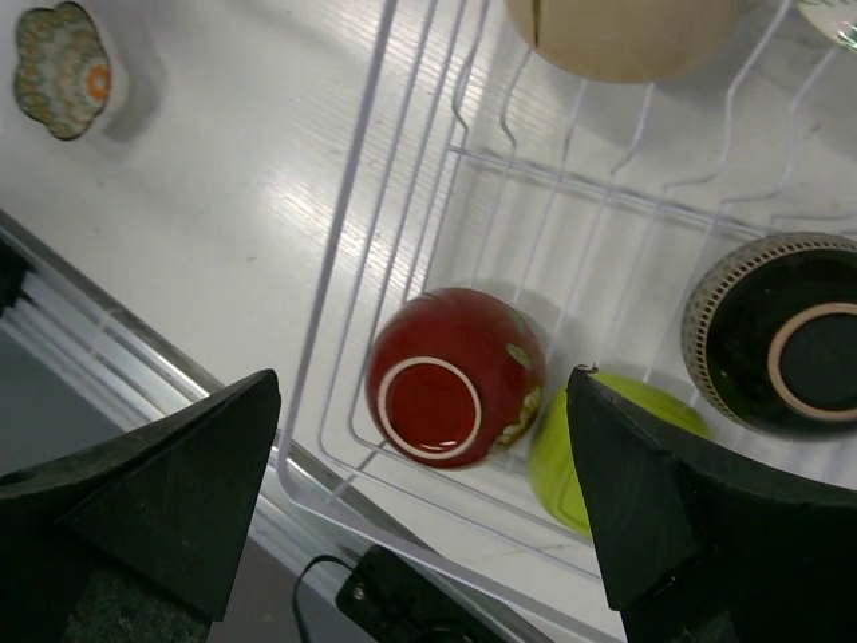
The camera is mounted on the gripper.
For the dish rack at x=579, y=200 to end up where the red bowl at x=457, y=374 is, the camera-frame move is 8 cm to the left, 10 cm down and 5 cm back.
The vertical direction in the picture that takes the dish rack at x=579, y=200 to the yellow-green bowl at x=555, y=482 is down.
